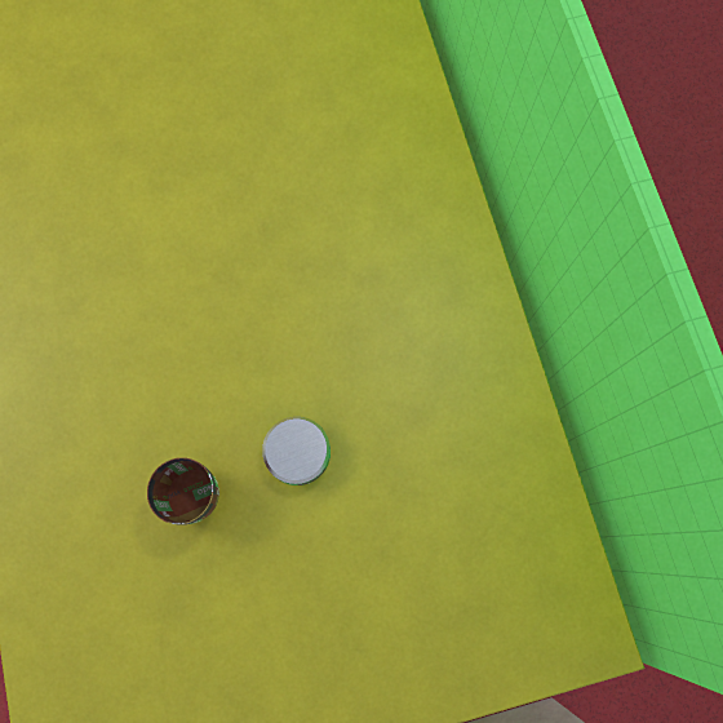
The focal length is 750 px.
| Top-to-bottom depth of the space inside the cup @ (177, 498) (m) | 0.073 metres |
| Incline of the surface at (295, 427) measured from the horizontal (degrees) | 0 degrees |
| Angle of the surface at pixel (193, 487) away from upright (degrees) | 90 degrees |
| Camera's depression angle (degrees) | 76 degrees |
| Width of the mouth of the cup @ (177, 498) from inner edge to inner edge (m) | 0.076 metres |
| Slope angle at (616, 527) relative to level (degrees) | 90 degrees |
